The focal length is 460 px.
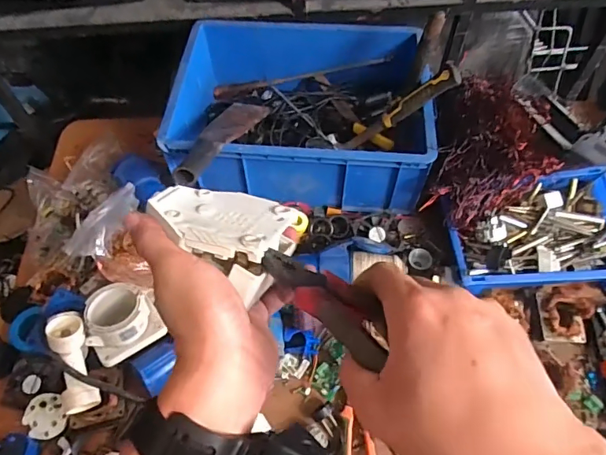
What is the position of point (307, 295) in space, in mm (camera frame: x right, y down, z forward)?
(2, 38, 259)

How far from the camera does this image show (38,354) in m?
0.754

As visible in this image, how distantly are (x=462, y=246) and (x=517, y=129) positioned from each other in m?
0.221

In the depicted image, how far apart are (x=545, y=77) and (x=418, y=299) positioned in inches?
61.24

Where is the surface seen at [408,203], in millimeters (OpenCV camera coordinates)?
(203, -46, 890)

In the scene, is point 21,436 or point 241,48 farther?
point 241,48

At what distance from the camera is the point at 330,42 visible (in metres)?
0.991

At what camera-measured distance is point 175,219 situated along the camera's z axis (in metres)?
0.287

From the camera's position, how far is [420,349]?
199mm

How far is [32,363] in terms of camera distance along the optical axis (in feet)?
2.466

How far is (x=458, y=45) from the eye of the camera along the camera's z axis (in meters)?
1.117

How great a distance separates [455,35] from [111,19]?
78.1 cm

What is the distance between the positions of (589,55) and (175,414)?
1345mm

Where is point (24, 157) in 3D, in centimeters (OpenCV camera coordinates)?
(-87.2, -22.0, 143.7)

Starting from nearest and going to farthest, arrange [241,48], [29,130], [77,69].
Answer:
[241,48], [29,130], [77,69]

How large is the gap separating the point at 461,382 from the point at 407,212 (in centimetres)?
74.4

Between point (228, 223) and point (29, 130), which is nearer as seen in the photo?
point (228, 223)

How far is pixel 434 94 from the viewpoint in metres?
0.802

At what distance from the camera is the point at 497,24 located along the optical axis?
1.344 m

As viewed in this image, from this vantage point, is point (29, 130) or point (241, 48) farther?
point (29, 130)

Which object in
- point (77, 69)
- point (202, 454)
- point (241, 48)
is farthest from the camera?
point (77, 69)

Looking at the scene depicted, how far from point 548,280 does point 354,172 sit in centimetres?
37.5

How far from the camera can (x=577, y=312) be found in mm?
790
